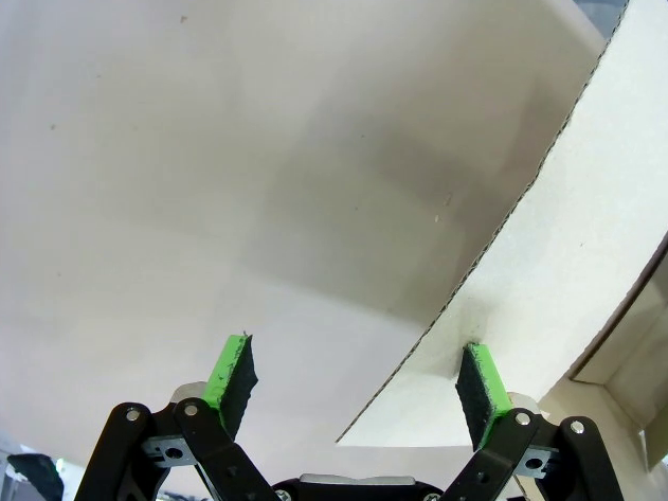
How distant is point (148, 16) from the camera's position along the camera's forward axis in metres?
0.156

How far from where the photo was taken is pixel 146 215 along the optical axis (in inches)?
8.18

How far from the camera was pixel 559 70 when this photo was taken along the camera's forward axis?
8.20 inches

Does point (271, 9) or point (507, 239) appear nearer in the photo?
point (507, 239)

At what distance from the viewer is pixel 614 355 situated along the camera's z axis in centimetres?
38.0

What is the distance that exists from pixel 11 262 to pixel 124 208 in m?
0.106

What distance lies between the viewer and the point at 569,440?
0.083 m

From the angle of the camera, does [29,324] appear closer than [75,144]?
No

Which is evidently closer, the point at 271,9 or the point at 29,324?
the point at 271,9

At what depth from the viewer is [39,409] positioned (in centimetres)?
26.4

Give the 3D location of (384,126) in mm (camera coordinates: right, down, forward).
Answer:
(29, -71, 211)

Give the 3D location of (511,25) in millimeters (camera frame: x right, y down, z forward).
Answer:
(109, -138, 190)

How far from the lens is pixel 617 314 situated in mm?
344

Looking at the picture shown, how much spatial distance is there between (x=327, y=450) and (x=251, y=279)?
0.740ft

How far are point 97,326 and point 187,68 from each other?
18.7cm

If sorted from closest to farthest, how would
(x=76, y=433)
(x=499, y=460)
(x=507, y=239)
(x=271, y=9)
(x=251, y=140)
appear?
(x=499, y=460), (x=507, y=239), (x=271, y=9), (x=251, y=140), (x=76, y=433)

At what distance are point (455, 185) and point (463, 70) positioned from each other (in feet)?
0.243

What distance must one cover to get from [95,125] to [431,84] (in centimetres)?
19.1

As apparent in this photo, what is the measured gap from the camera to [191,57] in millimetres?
172

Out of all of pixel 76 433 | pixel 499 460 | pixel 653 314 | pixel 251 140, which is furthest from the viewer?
pixel 653 314

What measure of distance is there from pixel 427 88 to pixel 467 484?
0.649 feet

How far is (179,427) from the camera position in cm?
9.2

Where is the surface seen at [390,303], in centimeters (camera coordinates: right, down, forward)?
(4.1, 3.8, 27.4)
